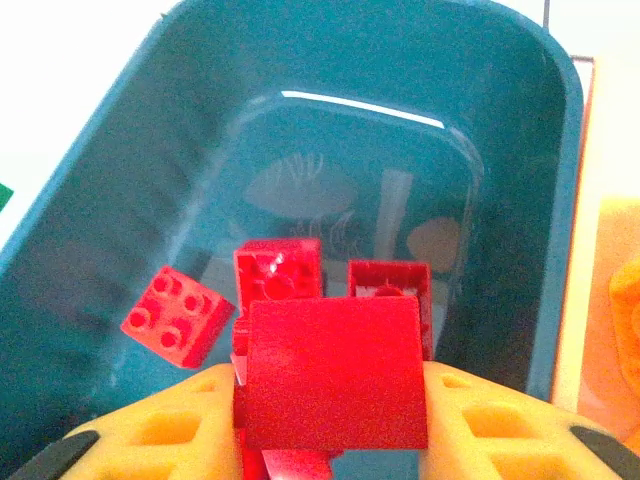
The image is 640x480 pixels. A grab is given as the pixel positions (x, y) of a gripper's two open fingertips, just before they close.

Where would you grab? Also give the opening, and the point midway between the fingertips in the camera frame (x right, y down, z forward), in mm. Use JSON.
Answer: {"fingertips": [[152, 392], [211, 254]], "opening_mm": 63, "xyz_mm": [-59, 33, 172]}

